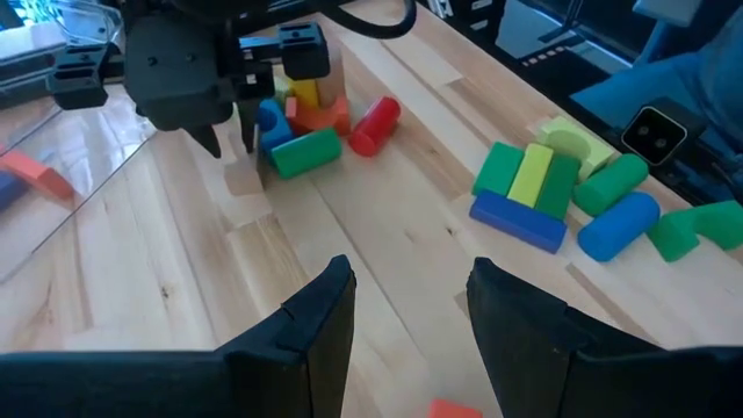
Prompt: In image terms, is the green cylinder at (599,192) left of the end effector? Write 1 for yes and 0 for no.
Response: 0

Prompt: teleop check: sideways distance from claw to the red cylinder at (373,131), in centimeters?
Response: Compared with the fingertips, the red cylinder at (373,131) sits off to the side by 1.3 centimeters to the left.

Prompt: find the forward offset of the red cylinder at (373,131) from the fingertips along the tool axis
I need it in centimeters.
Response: Depth-wise, along the approach, the red cylinder at (373,131) lies in front of the fingers by 26.4 centimeters.

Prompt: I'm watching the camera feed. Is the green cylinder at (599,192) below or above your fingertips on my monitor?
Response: The green cylinder at (599,192) appears above the fingertips in the picture.

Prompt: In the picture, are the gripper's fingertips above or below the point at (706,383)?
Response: In the picture, the gripper's fingertips are above the point at (706,383).

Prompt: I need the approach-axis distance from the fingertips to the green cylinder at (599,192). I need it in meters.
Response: Looking down the gripper's axis, the fingertips are behind the green cylinder at (599,192) by 0.198 meters.

